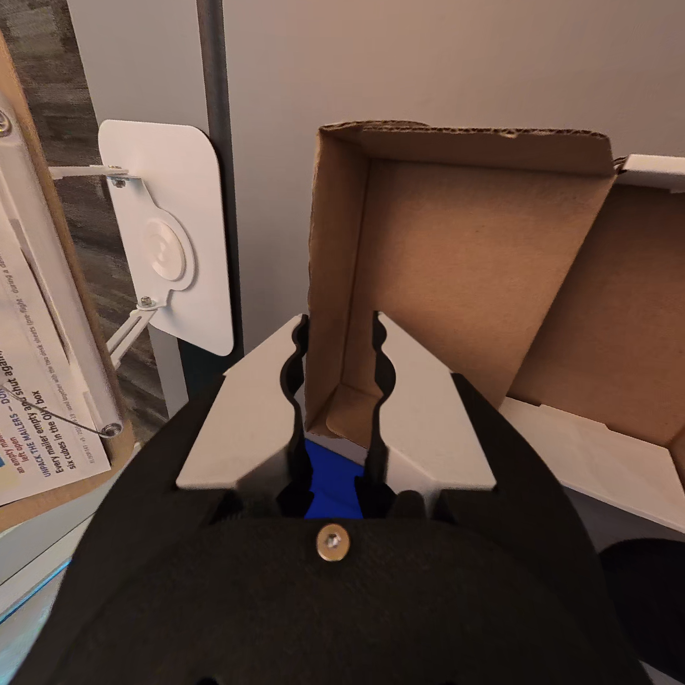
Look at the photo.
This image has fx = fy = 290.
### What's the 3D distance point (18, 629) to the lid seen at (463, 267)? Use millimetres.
3606 mm

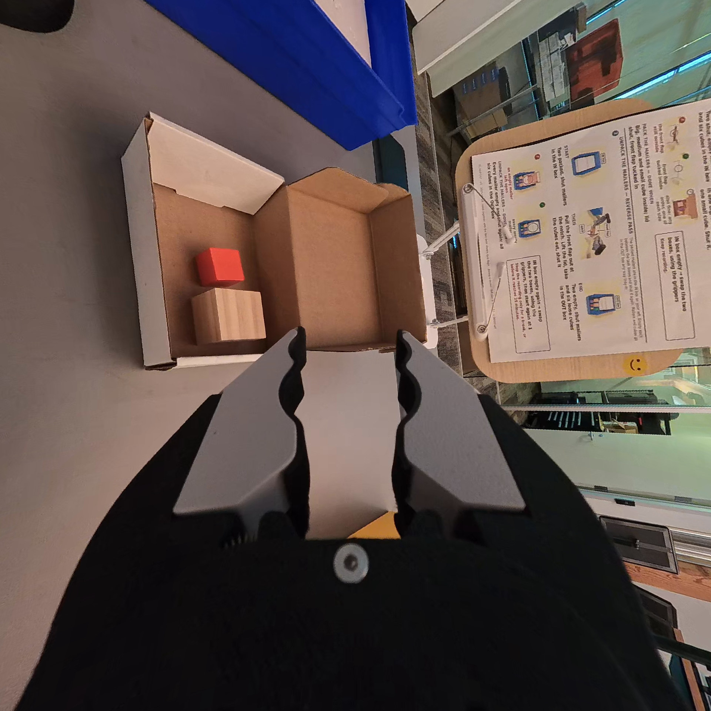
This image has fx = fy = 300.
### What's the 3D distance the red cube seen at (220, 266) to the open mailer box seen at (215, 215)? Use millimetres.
62 mm

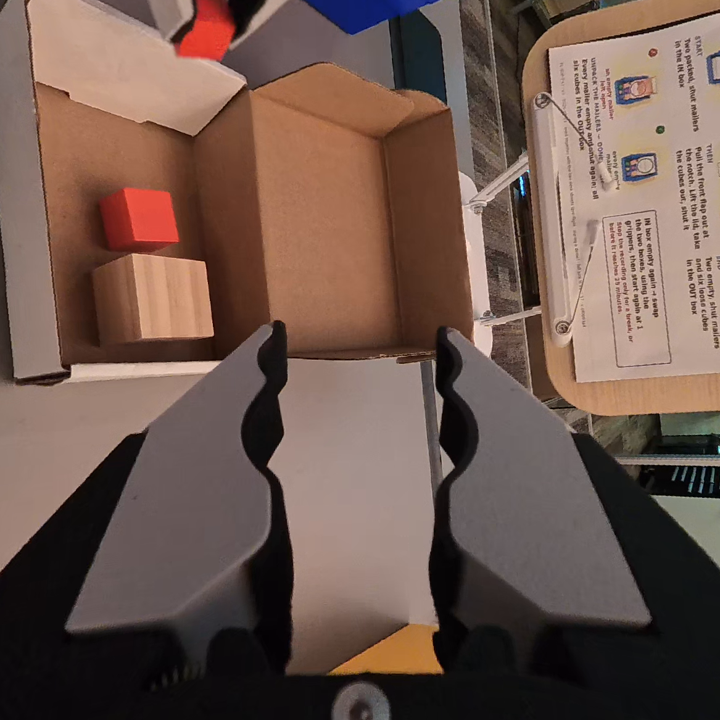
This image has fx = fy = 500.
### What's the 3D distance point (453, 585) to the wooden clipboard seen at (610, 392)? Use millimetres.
395 mm

